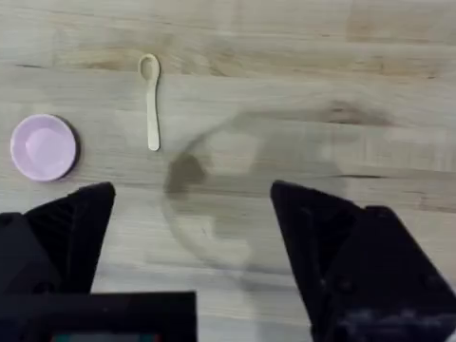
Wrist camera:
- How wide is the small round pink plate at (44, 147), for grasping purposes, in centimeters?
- I'd put it at 8.3 cm.
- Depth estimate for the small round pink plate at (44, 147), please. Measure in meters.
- Depth: 0.412 m.
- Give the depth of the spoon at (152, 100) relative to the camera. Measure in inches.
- 15.8 in, roughly.
